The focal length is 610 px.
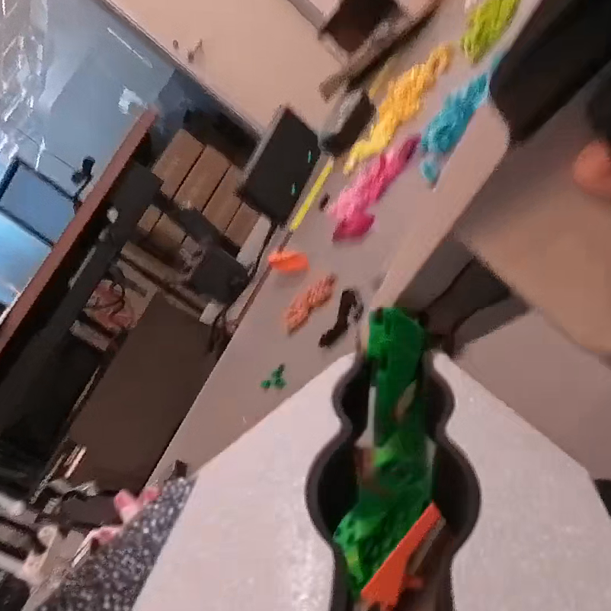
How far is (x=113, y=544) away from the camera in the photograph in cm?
8.3

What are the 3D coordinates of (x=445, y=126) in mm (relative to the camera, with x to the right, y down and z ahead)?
(96, -111, 422)

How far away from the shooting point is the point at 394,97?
59.2 centimetres

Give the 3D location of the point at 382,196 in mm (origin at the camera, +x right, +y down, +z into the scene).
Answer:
(63, -75, 477)

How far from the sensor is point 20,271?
151.13 inches

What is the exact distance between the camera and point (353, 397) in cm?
12.2

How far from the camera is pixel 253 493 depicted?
0.295ft

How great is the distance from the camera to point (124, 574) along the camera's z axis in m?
0.077

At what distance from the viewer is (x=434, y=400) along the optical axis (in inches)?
4.59

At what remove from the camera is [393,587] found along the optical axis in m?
0.189

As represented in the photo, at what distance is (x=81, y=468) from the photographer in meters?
0.641
